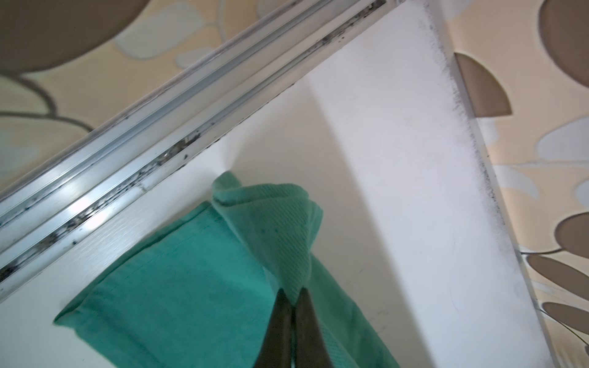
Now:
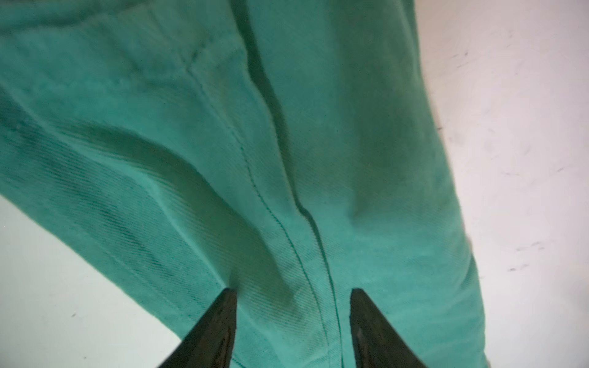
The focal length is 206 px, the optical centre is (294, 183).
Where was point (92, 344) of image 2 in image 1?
out of view
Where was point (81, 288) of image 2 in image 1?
out of view
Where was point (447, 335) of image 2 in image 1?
out of view
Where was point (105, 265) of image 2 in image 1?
out of view
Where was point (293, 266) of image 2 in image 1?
out of view
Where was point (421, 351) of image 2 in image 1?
out of view
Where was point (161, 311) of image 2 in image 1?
out of view
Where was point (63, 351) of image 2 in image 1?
out of view
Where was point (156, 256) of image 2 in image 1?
out of view
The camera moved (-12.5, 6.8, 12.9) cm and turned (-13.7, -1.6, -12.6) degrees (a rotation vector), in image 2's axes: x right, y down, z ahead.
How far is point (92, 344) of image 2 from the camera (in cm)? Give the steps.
In image 1: out of view, so can't triangulate
Estimated depth ≈ 13.0 cm
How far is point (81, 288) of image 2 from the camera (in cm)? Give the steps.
In image 1: out of view, so can't triangulate
Estimated depth ≈ 11.4 cm
